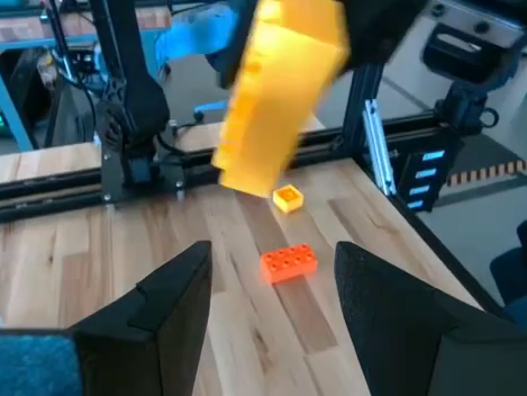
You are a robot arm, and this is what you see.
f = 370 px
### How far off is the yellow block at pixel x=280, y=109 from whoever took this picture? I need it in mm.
131

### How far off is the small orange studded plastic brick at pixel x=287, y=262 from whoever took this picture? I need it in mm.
451

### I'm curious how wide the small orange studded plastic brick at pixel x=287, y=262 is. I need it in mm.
36

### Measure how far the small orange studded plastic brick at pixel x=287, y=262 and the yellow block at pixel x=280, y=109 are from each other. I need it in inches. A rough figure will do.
13

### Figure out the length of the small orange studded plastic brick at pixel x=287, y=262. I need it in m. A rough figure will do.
0.07

